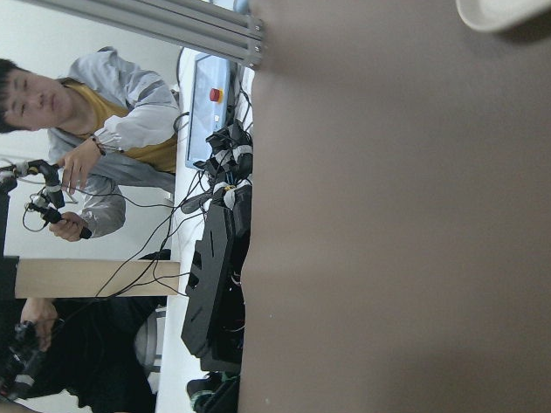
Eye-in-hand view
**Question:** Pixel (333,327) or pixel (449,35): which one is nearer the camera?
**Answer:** pixel (449,35)

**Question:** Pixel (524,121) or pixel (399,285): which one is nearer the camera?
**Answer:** pixel (524,121)

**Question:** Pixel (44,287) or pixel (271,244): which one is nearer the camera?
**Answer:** pixel (271,244)

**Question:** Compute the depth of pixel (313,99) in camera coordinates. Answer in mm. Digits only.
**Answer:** 501

